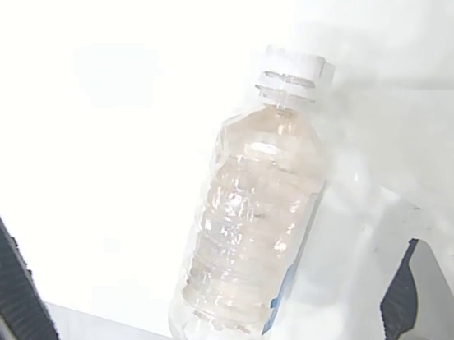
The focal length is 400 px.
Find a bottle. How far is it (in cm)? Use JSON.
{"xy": [269, 164], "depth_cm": 19.5}
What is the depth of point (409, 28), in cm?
20.2
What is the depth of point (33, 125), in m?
0.281
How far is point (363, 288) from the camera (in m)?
0.262
